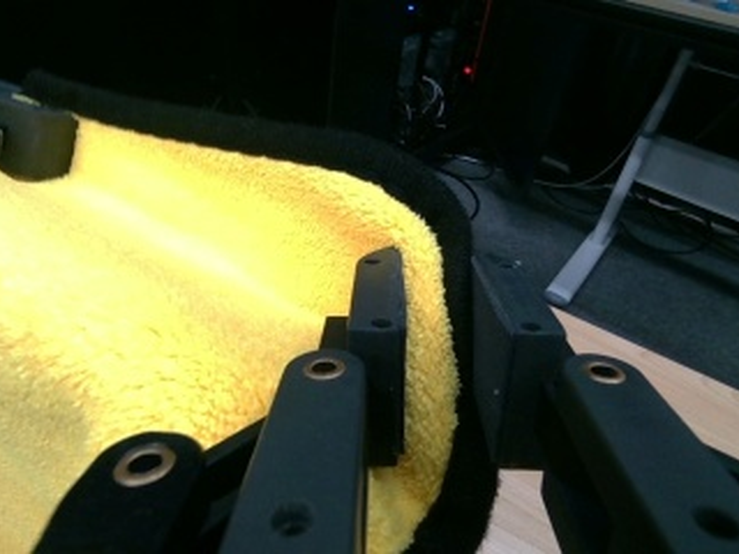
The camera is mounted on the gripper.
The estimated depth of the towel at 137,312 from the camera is 0.119 m.
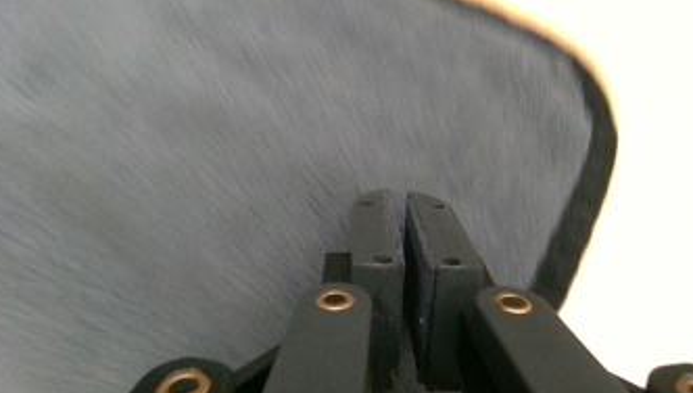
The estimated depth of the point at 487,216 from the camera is 0.131 m.
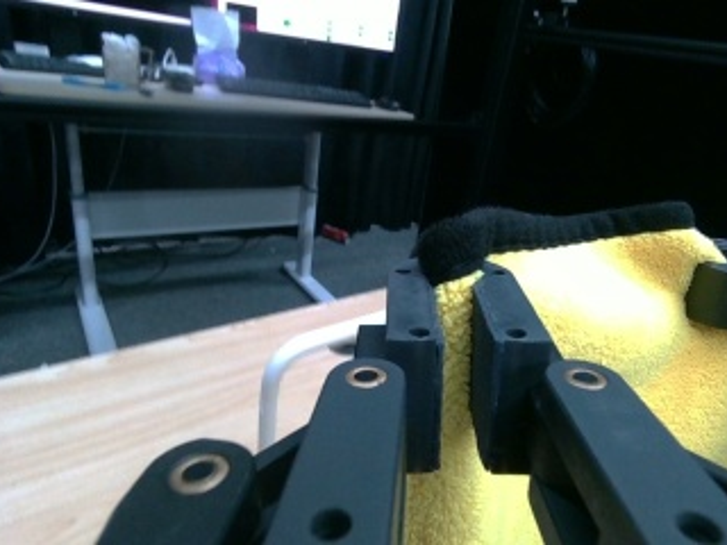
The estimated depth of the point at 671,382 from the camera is 0.159 m.
